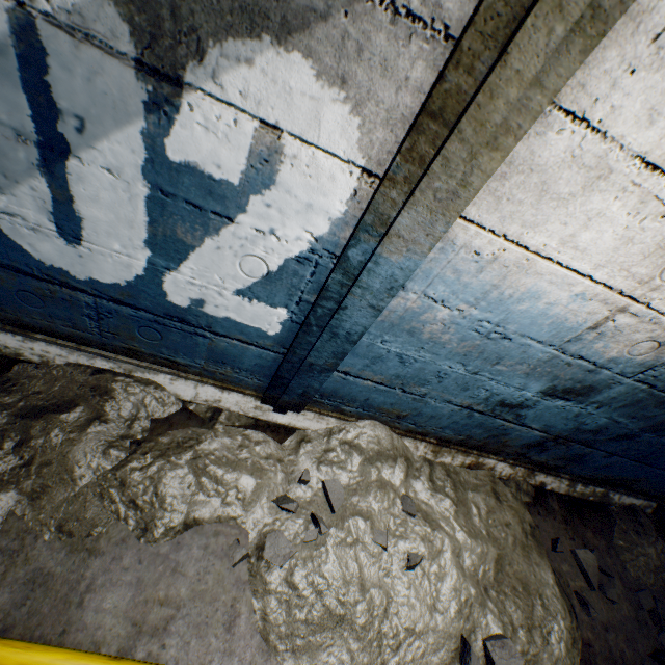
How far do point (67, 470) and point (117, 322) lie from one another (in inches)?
27.5

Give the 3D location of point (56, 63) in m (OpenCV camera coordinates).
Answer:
(-0.68, -0.66, 0.82)

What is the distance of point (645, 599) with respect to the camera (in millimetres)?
2387

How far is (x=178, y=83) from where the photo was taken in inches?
32.8

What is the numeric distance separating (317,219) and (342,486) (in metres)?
1.50

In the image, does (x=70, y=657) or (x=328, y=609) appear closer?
(x=70, y=657)

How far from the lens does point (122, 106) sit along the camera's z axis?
2.89 ft

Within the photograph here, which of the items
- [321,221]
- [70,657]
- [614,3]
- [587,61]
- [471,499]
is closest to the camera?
[614,3]

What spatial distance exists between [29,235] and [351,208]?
3.91 feet

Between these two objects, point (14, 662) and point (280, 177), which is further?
point (14, 662)

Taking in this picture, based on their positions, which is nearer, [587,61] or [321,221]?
[587,61]

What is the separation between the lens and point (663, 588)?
2.57m

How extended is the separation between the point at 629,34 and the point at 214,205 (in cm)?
110

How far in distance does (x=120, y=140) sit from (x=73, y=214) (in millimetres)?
376

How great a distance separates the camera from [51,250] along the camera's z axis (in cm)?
128

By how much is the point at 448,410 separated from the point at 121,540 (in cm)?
178

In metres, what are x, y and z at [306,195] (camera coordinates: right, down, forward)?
(-0.08, -0.42, 1.03)

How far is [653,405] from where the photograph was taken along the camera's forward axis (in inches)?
70.2

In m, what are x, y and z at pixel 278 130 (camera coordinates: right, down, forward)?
(-0.14, -0.54, 0.90)

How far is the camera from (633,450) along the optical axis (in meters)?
2.21

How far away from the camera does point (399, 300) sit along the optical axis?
134cm

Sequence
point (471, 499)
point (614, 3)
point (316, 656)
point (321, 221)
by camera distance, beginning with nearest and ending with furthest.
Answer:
point (614, 3) < point (321, 221) < point (316, 656) < point (471, 499)

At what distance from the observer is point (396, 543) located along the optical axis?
187 cm
